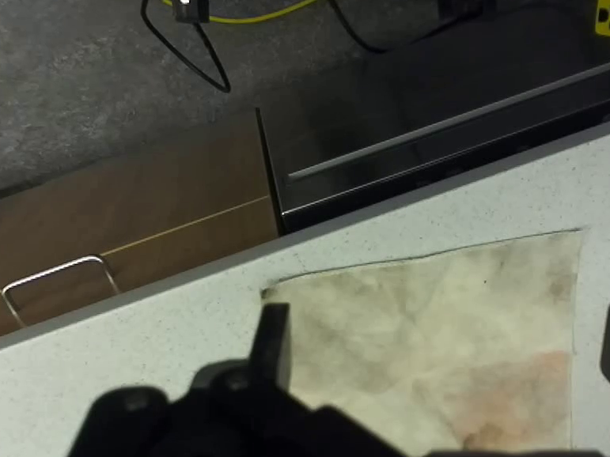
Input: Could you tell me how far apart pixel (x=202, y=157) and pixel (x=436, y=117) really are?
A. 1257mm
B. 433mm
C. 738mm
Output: B. 433mm
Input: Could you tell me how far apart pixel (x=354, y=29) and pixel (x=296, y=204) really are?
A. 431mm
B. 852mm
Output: B. 852mm
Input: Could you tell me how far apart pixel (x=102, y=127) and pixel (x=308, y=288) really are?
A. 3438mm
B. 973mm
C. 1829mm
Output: B. 973mm
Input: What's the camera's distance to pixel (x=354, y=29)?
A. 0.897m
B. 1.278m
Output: B. 1.278m
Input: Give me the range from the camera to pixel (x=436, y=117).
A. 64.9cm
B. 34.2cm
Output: A. 64.9cm
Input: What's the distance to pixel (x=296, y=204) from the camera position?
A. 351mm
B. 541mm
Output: B. 541mm
